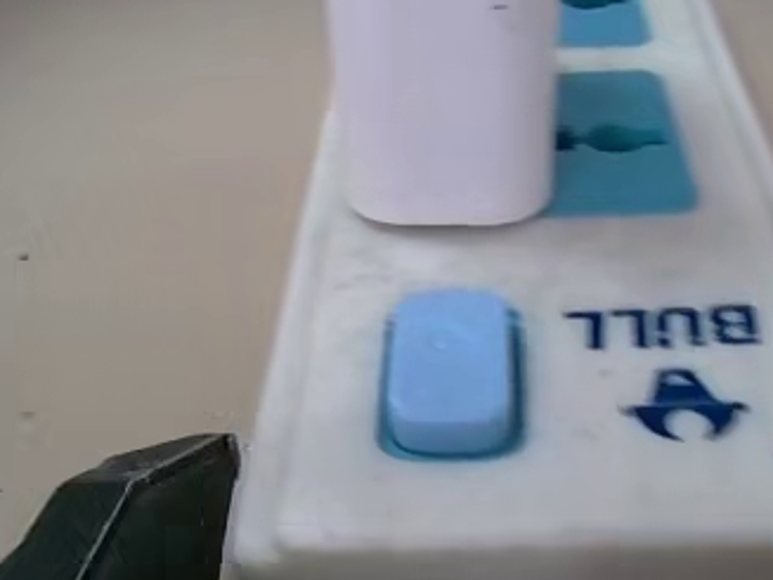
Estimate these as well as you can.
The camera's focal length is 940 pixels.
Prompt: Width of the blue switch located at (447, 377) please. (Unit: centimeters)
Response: around 1.3 centimeters

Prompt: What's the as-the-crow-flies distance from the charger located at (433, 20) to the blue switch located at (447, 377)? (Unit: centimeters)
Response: around 3.5 centimeters

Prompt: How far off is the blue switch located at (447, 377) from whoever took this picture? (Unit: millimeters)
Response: around 83 millimeters

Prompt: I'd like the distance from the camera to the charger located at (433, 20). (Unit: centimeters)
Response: around 8.9 centimeters

